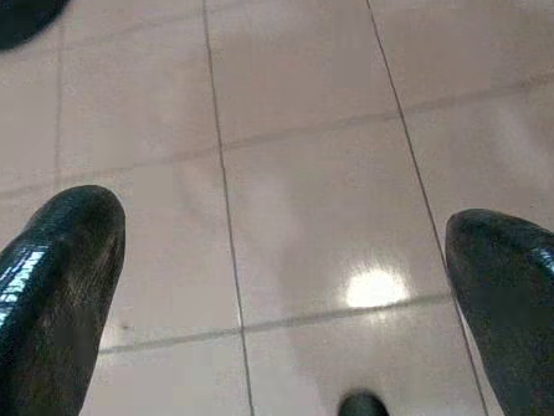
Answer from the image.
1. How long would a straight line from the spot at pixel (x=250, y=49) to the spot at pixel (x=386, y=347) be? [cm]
Straight line: 53.1 cm.
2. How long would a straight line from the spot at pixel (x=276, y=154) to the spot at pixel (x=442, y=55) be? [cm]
Straight line: 31.0 cm.
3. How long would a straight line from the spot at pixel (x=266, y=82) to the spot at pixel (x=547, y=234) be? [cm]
Straight line: 79.6 cm.
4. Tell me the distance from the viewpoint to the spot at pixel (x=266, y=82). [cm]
Looks like 84.6 cm.
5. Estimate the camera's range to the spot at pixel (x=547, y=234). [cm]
8.2 cm from the camera.
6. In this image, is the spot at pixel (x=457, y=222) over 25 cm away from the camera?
nope
